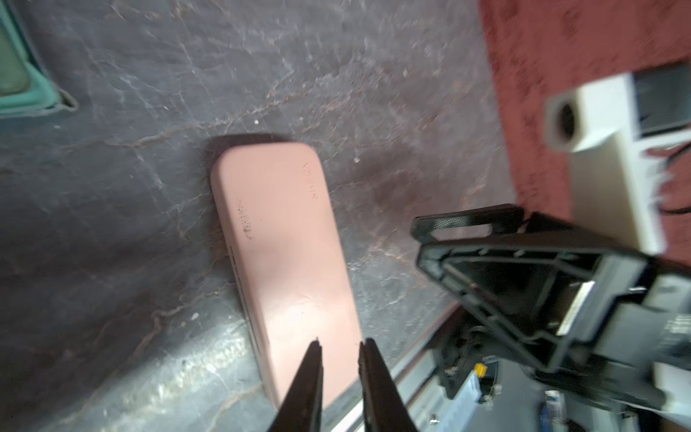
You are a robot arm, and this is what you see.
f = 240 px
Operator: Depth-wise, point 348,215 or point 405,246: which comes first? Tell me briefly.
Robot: point 348,215
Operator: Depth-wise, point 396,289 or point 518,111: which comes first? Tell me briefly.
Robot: point 396,289
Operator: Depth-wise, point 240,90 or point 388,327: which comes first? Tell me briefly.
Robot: point 240,90
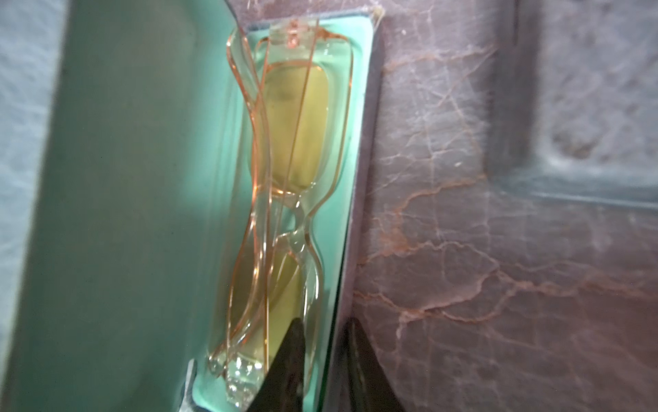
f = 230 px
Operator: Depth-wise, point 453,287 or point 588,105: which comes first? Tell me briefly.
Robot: point 588,105
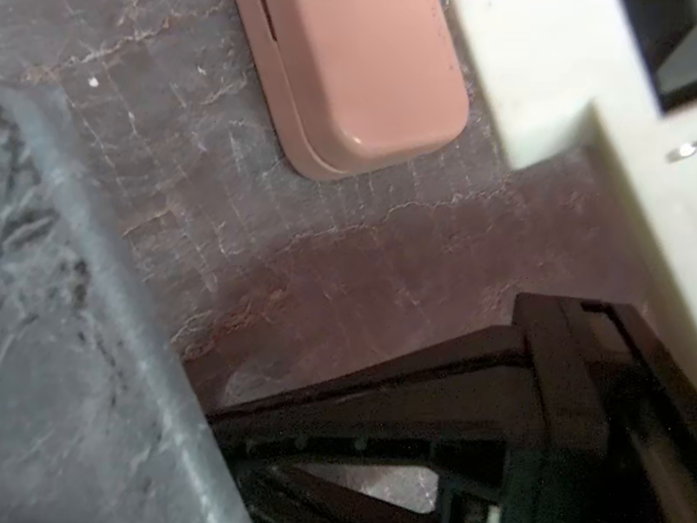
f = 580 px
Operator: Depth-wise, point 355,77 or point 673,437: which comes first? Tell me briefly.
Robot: point 673,437
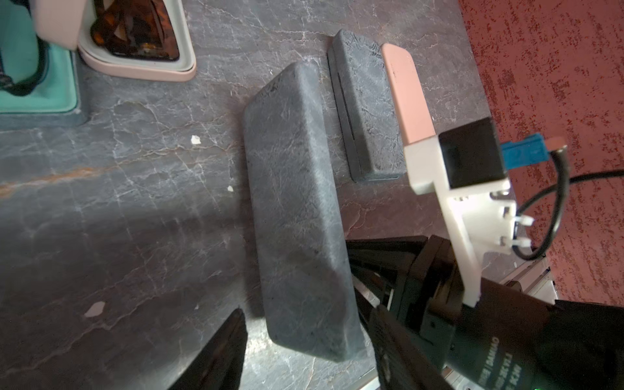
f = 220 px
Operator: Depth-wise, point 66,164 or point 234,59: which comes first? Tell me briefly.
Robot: point 66,164
